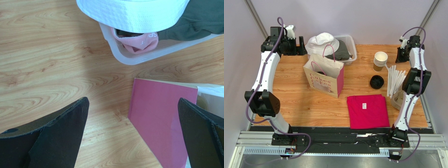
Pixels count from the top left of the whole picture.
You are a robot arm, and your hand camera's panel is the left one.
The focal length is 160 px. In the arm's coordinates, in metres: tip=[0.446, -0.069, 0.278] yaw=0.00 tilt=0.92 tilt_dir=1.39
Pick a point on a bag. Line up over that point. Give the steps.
Bag: pixel (159, 120)
Going straight down, the gripper lands at: (109, 91)
Error right in the picture ~ 0.059 m
Error up in the picture ~ -0.037 m
Picture right, in the arm's axes = (cos(yaw), sin(yaw)) = (cos(0.00), sin(0.00)) = (1.000, 0.000)
Picture up, in the arm's axes = (-sin(yaw), cos(yaw)) = (0.000, 1.000)
Move = error right * picture right + error up * picture up = 0.059 * (1.000, 0.000) + (-0.037) * (0.000, 1.000) = (0.059, -0.037) m
New position = tip + move = (0.446, -0.069) + (0.059, -0.037) = (0.505, -0.106) m
Distance to move = sqrt(0.059**2 + (-0.037)**2) = 0.070 m
Lined up already (within 0.02 m)? 0.070 >= 0.02, so no
